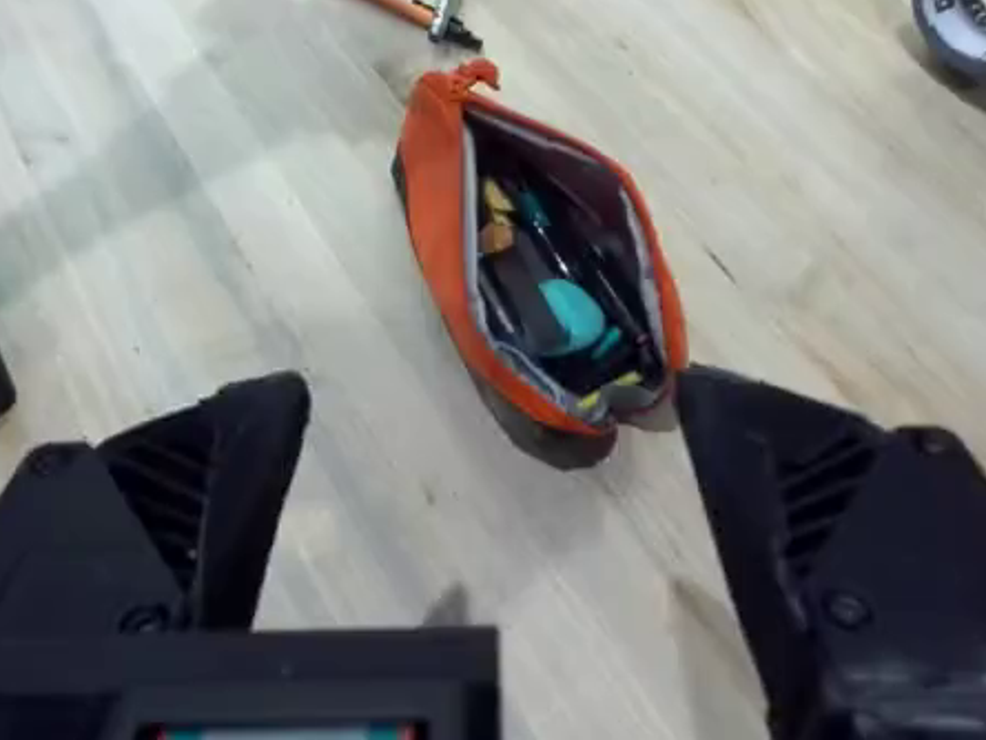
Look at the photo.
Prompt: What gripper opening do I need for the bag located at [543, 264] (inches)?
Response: About 4.3 inches, judging by the image.

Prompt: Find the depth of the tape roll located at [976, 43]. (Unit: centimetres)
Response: It's about 48.9 centimetres away.

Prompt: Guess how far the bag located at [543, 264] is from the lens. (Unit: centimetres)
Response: Roughly 43.6 centimetres.

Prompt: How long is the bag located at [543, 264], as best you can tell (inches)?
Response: 7.9 inches, roughly.

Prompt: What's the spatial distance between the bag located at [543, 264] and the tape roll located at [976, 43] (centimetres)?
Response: Best guess: 30.4 centimetres.

